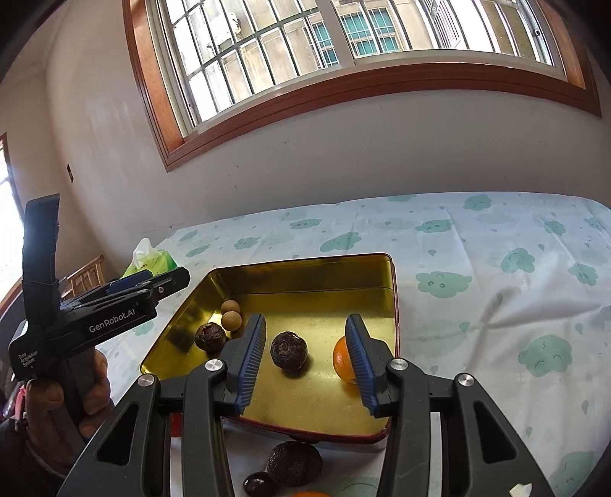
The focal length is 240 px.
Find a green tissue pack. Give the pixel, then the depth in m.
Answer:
[153, 262], 0.415 m

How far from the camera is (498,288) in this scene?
0.190m

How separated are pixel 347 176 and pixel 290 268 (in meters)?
0.403

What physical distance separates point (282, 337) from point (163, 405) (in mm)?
152

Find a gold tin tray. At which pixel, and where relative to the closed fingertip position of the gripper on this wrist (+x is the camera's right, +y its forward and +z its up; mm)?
(306, 275), offset (1, 145, 18)

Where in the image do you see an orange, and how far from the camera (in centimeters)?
(340, 359), 17.0 centimeters

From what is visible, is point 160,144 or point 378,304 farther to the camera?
point 160,144

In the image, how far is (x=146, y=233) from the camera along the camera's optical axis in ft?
3.864

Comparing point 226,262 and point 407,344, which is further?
point 226,262

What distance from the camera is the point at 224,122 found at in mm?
599

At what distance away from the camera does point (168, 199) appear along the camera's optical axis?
91.7cm

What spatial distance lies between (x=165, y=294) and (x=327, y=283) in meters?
0.174

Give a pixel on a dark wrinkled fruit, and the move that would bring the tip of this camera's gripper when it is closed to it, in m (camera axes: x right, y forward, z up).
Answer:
(210,337), offset (-0.105, 0.108, -0.050)

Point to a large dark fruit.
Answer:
(294, 463)

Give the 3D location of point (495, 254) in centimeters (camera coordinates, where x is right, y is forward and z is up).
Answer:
(25.0, 23.1, 0.7)

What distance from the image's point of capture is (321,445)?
0.442 ft

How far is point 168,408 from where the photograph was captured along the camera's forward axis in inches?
2.38

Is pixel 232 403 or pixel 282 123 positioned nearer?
pixel 232 403

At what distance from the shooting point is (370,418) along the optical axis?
0.472 ft

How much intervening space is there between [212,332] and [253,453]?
5.62 inches

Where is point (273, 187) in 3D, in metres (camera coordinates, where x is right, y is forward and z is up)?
(-0.092, 0.685, 0.221)

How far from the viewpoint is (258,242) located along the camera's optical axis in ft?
1.495
